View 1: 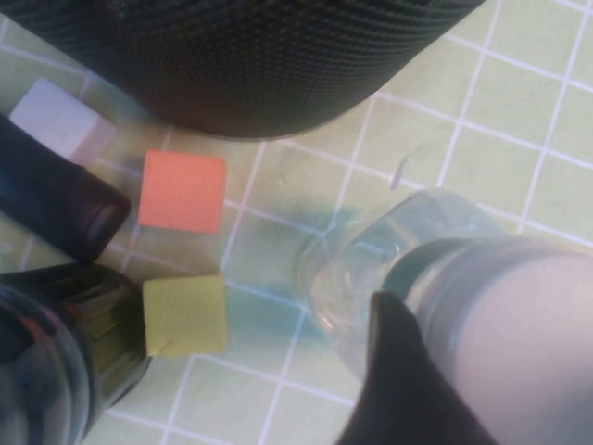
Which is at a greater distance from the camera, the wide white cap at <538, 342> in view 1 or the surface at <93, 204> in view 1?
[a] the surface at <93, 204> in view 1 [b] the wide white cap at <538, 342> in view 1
a
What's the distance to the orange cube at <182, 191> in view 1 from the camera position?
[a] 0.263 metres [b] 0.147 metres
a
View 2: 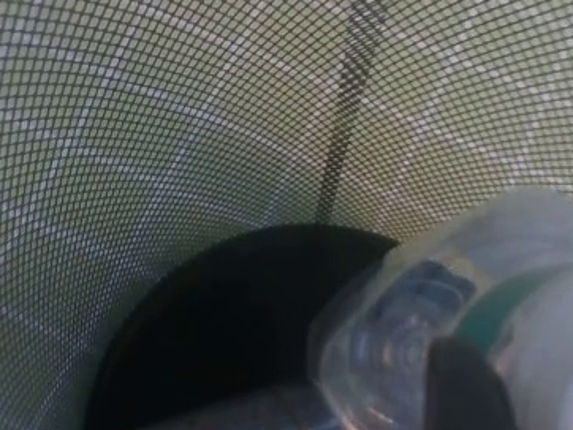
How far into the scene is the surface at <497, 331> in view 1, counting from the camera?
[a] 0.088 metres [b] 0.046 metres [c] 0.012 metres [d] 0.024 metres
a
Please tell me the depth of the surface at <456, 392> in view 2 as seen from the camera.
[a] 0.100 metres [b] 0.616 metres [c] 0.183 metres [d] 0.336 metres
a
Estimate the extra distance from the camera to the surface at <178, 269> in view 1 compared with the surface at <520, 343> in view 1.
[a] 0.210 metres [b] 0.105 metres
a
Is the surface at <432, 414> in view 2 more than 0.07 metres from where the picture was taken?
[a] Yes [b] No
a
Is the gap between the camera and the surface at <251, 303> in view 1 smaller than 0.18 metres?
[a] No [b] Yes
a
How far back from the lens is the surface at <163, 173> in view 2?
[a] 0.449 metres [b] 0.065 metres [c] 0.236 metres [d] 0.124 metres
a
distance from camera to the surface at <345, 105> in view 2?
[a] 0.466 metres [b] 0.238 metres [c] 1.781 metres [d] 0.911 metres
a
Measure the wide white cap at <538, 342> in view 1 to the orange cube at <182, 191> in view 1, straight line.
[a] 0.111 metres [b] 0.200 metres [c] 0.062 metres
b
